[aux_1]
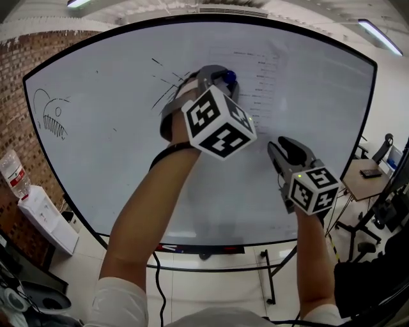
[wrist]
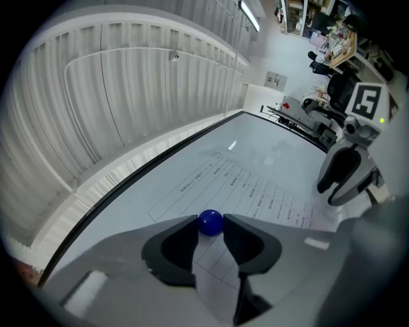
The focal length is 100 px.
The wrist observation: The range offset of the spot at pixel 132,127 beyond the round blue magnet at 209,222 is 777 mm.
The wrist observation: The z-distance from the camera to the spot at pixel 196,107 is 1429 mm.
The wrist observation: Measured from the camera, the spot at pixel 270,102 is 2266 mm away.
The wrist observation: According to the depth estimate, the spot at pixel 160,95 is 910 mm from the camera.
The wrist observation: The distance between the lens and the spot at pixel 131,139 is 920 mm.
